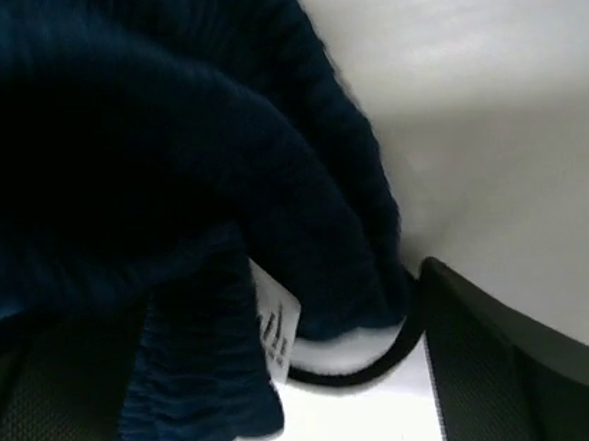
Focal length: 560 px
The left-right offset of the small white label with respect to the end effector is 0.1 cm to the left.
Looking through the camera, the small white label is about 13.8 cm away.
